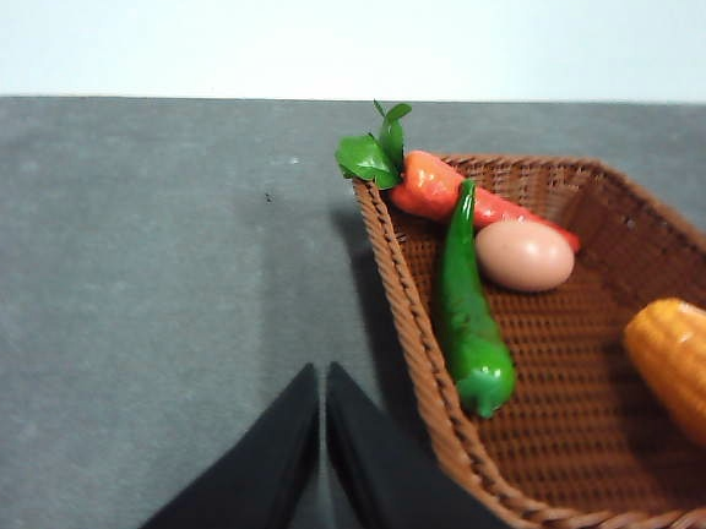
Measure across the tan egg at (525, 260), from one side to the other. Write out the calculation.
Real size ≈ 4.4 cm
Edge pixels: (525, 221), (525, 290)
Apparent size = 290 - 221 = 69 px
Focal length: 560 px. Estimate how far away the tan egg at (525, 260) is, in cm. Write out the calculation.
Depth = focal length × real size / apparent size = 560 × 4.4 / 69 = 35.7 cm
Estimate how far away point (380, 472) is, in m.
0.078
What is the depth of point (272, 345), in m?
0.320
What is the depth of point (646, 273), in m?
0.344
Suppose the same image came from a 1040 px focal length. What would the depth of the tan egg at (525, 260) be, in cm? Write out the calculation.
Depth = focal length × real size / apparent size = 1040 × 4.4 / 69 = 66.3 cm
